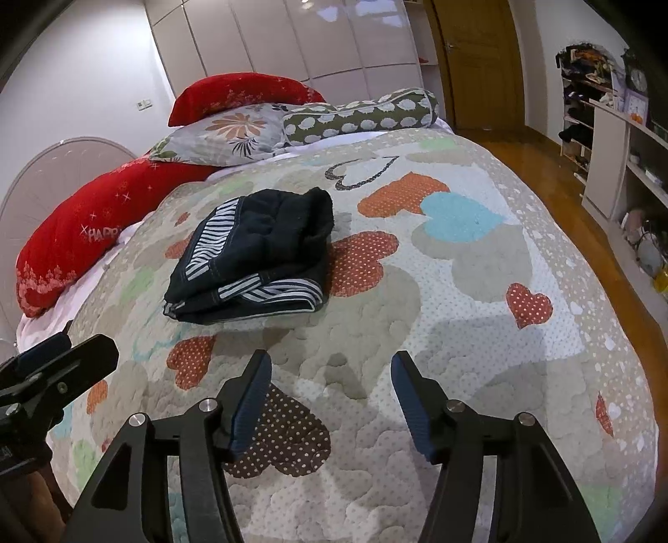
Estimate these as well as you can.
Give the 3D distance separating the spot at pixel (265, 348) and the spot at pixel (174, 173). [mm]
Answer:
711 mm
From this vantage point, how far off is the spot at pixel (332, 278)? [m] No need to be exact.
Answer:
0.23 m
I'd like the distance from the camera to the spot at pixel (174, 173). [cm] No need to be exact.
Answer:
62 cm
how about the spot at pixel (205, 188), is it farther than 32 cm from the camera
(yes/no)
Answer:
yes
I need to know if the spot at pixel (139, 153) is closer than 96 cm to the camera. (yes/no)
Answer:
no
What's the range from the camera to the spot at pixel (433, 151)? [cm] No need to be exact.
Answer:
37 cm
